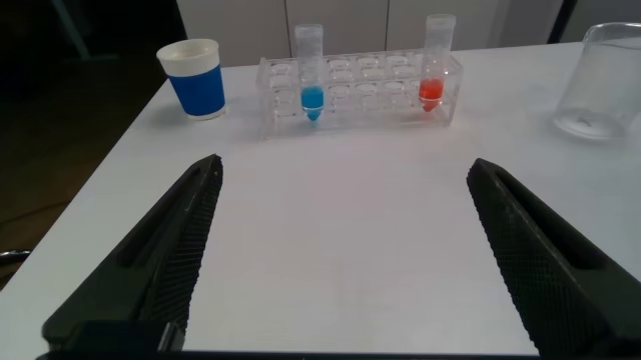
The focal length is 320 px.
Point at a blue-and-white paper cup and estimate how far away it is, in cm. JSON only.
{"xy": [190, 59], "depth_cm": 39.3}
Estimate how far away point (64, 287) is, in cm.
26.2
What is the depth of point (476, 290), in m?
0.24
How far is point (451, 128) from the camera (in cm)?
40.5
